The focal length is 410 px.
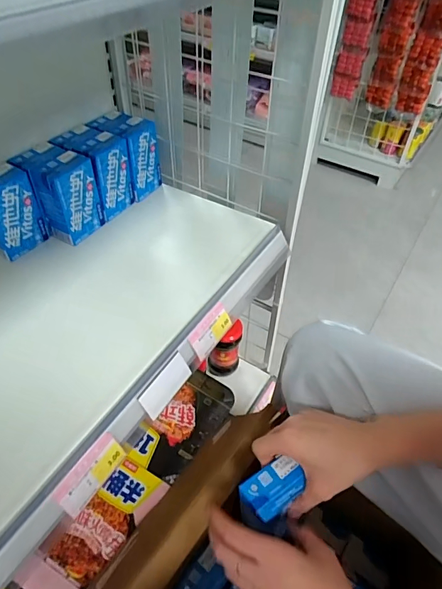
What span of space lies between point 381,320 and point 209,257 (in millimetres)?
787

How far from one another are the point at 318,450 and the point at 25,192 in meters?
0.46

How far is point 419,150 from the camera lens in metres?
1.62

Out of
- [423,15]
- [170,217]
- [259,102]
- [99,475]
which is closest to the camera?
[99,475]

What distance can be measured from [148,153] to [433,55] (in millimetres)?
1149

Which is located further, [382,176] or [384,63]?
[382,176]

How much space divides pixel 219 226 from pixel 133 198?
0.465ft

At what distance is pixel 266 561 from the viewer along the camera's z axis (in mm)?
329

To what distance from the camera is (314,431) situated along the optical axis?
14.80 inches

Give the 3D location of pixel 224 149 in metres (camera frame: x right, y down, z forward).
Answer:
(0.005, -0.221, 0.619)

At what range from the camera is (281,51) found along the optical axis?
491 millimetres

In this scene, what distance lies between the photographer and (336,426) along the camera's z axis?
378mm

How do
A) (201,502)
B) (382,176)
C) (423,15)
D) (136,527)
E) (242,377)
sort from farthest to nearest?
(382,176) > (423,15) > (242,377) > (136,527) > (201,502)

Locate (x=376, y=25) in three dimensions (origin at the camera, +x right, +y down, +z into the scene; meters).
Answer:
(0.503, -0.871, 1.316)

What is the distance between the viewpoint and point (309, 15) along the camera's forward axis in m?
0.43

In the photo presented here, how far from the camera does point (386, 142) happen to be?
5.017 ft

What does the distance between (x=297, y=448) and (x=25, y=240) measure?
43.1 centimetres

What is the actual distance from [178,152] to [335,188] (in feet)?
3.82

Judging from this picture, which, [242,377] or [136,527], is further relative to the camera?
[242,377]

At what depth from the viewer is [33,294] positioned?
0.52 metres

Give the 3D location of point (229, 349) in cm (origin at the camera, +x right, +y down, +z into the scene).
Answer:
(1.6, 10.6, 78.5)

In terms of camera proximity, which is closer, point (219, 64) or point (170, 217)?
point (219, 64)

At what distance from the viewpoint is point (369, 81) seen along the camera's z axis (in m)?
1.44
